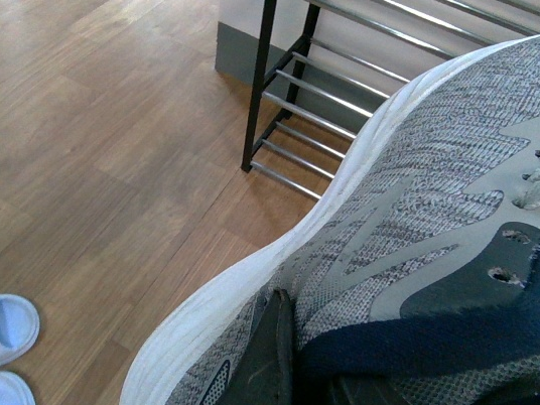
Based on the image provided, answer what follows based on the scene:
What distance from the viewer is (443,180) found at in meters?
0.101

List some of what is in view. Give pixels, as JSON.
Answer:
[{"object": "shoe rack", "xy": [333, 98]}]

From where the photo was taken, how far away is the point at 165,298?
611 mm

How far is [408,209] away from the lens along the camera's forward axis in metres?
0.094

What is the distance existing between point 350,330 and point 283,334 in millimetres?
12

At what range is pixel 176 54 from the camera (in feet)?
3.283

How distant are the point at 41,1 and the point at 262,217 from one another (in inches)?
33.86

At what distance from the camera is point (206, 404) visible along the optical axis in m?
0.093

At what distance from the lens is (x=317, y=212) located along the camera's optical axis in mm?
154

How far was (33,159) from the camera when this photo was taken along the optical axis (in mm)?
734

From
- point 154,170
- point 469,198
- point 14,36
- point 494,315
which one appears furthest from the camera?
point 14,36

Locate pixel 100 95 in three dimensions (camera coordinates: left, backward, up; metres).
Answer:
(0.369, -0.866, 0.233)

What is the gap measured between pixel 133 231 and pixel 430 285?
65.8 cm

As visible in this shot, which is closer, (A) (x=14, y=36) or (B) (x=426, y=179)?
(B) (x=426, y=179)

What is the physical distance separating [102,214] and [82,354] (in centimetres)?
24.0

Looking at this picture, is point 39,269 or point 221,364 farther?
point 39,269

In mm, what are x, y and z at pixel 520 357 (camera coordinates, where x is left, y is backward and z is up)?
(-41, -66, -26)

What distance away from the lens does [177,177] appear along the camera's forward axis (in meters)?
0.762
